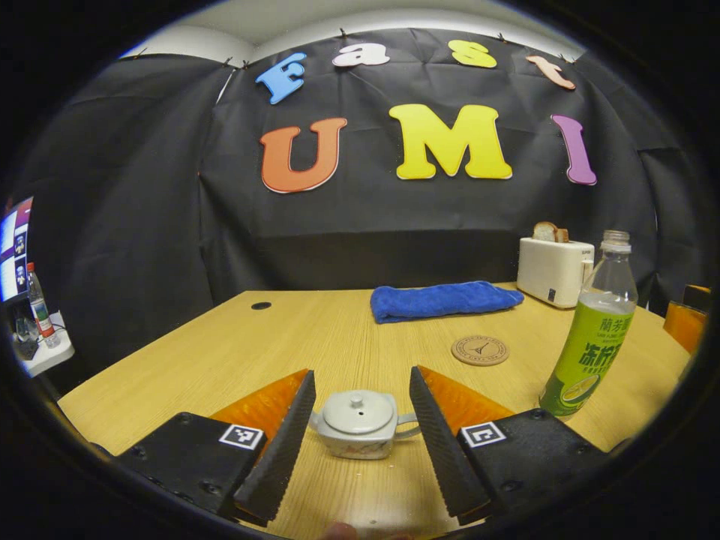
The distance between the lens and the round coaster at column 480, row 350 is 30.6 cm.
The additional distance from the camera to the wooden worktop at column 241, row 337, beyond the small teapot at column 361, row 426, is 27.8 cm.
The blue towel at column 443, row 299 is at a depth of 49.7 cm.
